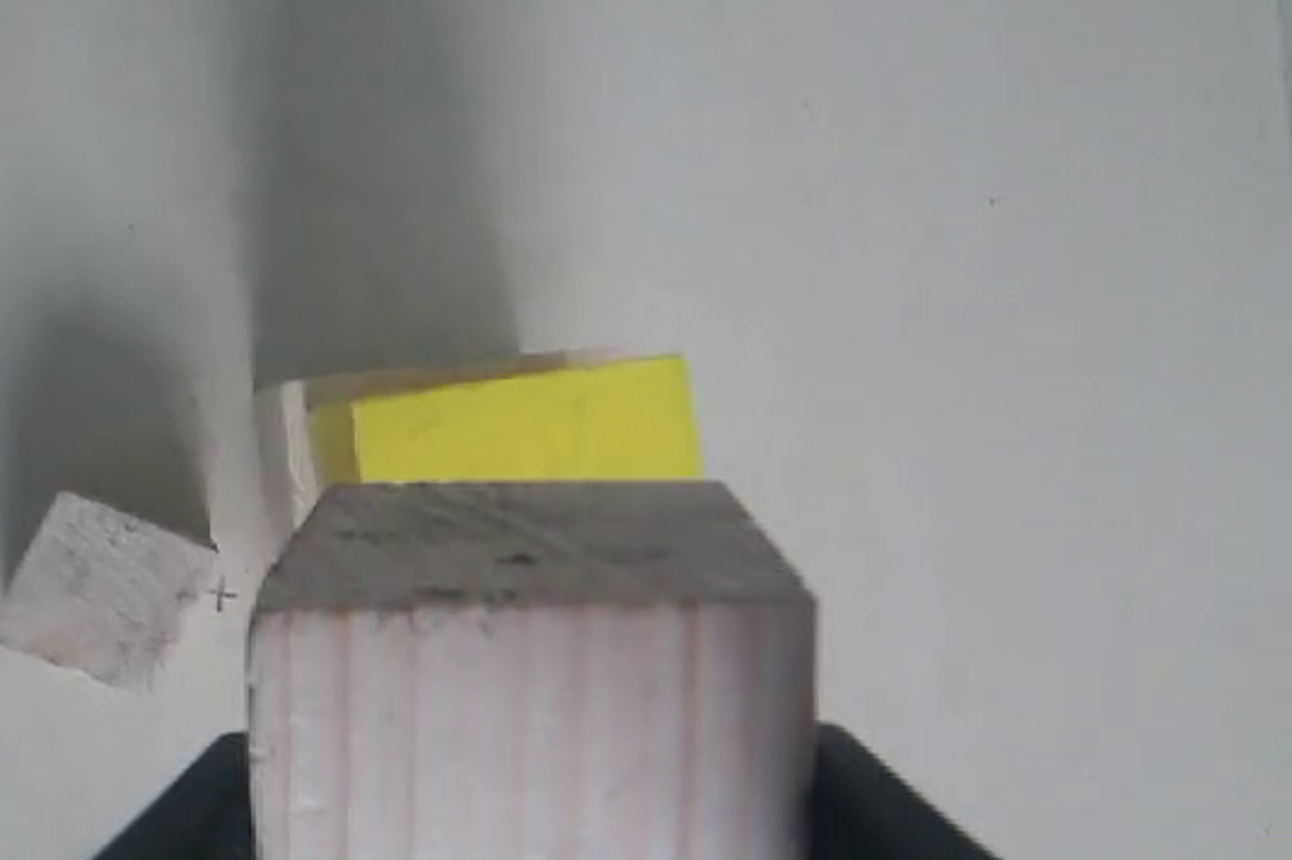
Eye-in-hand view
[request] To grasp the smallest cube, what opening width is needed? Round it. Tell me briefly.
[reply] For the smallest cube, the width is 4 cm.
